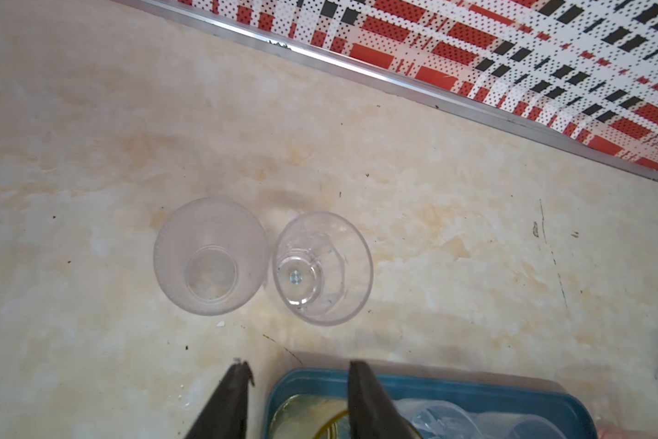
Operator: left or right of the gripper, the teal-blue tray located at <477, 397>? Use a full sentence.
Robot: To grasp the teal-blue tray located at <477, 397>, the jaws have to slide right.
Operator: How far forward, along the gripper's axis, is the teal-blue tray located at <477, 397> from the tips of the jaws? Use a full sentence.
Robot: The axial distance from the jaws to the teal-blue tray located at <477, 397> is 14.7 centimeters.
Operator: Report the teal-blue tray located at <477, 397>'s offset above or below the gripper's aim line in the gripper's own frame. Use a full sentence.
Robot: In gripper coordinates, the vertical correction needed to align with the teal-blue tray located at <477, 397> is 23.7 centimeters down.
